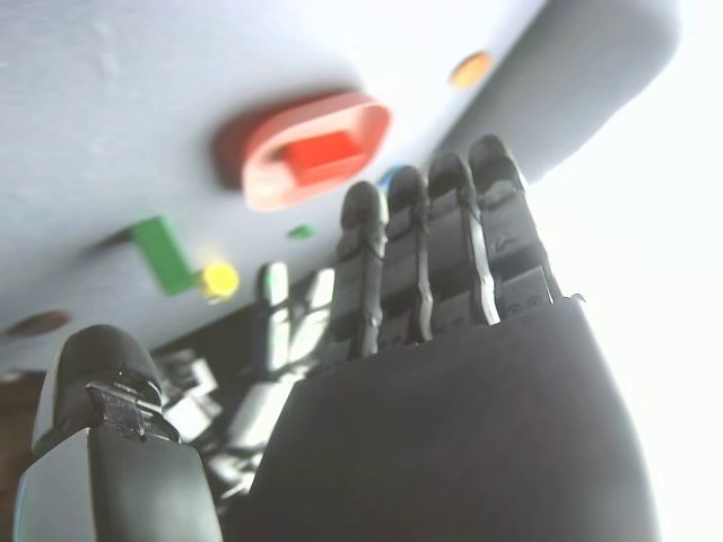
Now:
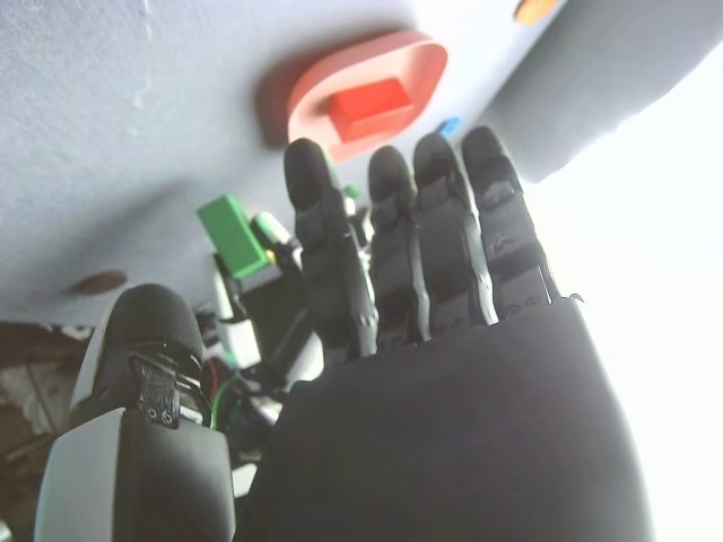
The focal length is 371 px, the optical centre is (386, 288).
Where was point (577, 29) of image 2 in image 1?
[506, 93]
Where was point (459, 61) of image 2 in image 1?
[403, 118]
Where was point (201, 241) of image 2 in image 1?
[149, 278]
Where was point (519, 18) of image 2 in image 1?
[454, 83]
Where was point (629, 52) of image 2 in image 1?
[550, 113]
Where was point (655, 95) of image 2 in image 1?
[574, 149]
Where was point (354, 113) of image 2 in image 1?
[308, 161]
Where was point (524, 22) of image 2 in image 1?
[459, 86]
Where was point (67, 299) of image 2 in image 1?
[4, 341]
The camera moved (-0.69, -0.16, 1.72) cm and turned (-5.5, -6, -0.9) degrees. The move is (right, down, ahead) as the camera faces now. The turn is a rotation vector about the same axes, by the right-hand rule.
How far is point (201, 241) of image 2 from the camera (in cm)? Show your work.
Match in image 1: (149, 278)
Lens distortion: small
Corrected for the turn = (149, 278) rotated by (5.5, 6, 0.9) degrees = (199, 241)
Parallax in x = 199 − 201 = -2 px, too small to triangulate
Depth ≈ 43.0 cm
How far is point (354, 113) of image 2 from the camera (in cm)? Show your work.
Match in image 1: (308, 161)
Lens distortion: small
Corrected for the turn = (308, 161) rotated by (5.5, 6, 0.9) degrees = (348, 121)
Parallax in y = 121 − 113 = 8 px, too small to triangulate
Depth ≈ 27.3 cm
